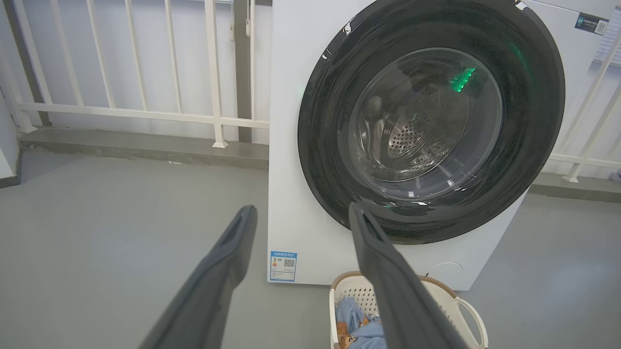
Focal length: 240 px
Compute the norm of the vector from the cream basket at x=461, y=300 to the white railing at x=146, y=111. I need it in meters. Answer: Roughly 1.407 meters
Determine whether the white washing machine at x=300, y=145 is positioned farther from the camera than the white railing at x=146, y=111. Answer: Nope
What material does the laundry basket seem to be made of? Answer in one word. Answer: Plastic
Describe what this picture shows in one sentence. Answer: A gripper with two dark fingers reaches toward a white front-loading washing machine, with a basket holding some fabric on the grey floor and white railings behind.
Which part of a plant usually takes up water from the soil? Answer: The roots
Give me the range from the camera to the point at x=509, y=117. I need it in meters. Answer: Roughly 0.416 meters
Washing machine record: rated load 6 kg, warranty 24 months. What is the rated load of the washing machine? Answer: 6 kg
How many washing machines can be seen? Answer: There is one washing machine.
